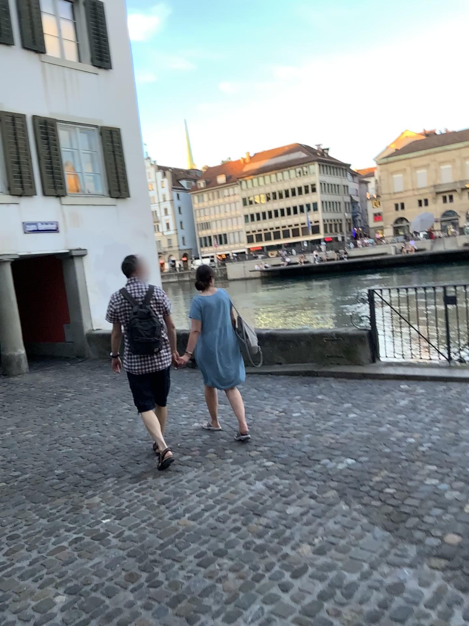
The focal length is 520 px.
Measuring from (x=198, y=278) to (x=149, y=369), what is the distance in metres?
1.00

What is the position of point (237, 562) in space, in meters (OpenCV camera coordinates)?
(0.02, 1.30, 2.64)

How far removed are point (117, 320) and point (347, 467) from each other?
206 centimetres

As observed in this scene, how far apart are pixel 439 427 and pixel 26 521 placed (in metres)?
3.28

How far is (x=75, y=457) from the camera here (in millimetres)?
4488

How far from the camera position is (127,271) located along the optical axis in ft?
13.7

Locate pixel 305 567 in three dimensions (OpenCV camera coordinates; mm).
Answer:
(350, 1268, 2535)

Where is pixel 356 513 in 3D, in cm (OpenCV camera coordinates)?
(72, 120, 303)

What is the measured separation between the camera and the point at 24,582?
104 inches

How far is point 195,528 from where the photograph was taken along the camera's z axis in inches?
120

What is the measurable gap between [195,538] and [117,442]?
2.05m

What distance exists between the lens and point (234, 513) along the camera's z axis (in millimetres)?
3201

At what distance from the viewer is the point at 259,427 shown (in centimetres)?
489

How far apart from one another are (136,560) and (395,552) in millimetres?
1336

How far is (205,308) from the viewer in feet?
15.3

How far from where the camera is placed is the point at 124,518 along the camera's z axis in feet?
10.8

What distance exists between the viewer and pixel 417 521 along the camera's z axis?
2877 millimetres
